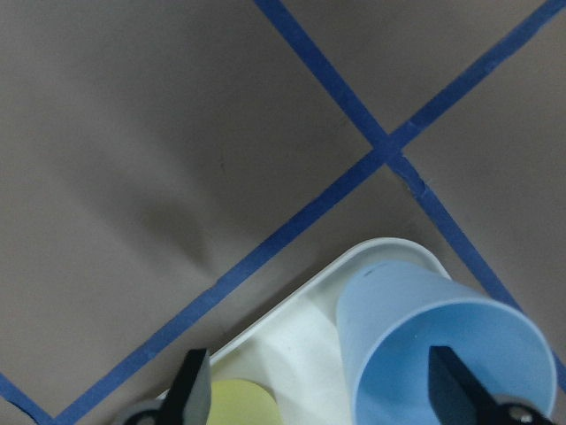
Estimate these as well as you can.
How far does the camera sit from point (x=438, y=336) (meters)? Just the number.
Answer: 0.213
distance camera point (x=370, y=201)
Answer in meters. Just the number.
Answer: 0.220
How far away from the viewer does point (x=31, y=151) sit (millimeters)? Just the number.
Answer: 201
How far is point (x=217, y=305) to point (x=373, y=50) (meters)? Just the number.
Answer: 0.155
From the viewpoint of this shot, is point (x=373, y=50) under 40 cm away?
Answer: Yes
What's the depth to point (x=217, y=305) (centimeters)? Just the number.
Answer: 22.3
